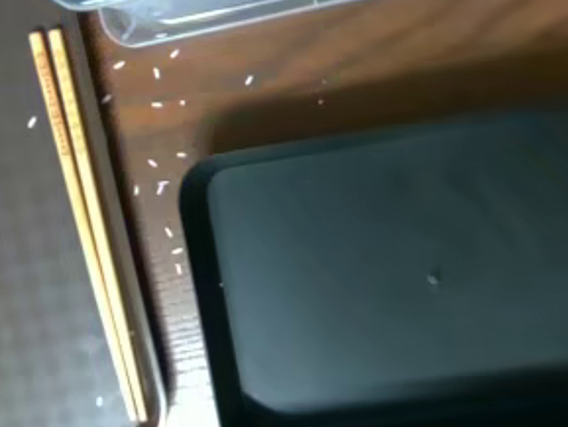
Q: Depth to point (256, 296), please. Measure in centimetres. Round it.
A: 38 cm.
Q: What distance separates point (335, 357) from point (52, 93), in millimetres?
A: 228 mm.
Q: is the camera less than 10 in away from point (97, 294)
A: No.
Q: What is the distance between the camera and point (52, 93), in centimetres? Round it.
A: 36 cm.
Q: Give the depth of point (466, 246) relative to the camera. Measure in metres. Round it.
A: 0.37 m.
